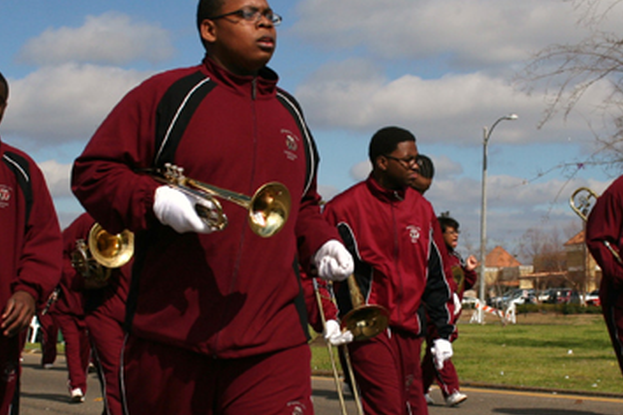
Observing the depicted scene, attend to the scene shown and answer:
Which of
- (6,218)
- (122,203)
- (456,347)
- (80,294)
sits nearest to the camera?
(122,203)

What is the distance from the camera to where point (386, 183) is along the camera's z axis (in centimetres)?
655

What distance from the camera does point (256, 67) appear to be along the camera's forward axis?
4.27 meters

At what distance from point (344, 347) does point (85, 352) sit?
32.0 feet

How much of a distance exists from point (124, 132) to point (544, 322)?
36.9 m

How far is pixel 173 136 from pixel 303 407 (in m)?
1.05

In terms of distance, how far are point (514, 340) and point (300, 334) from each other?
2234 centimetres

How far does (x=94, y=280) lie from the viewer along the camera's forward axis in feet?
28.3

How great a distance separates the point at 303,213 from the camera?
4484 millimetres

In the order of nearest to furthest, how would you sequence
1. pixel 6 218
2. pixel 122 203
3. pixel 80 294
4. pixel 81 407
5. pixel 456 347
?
pixel 122 203 → pixel 6 218 → pixel 80 294 → pixel 81 407 → pixel 456 347

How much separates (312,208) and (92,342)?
15.5ft

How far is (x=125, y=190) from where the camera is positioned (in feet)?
13.1

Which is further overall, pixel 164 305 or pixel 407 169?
pixel 407 169

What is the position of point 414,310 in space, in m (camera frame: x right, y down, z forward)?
(0.58, 0.58, 6.55)

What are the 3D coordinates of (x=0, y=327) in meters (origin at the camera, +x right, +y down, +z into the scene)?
(-1.48, 0.58, 5.68)

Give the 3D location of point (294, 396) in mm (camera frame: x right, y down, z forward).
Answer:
(-59, 664, 4106)

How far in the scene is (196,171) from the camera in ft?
13.5

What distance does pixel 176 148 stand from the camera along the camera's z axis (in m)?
4.12

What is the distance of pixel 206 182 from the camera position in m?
4.12

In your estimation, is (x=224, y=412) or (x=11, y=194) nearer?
(x=224, y=412)

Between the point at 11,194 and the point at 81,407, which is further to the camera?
the point at 81,407

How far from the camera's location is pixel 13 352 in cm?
579

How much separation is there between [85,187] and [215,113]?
20.3 inches
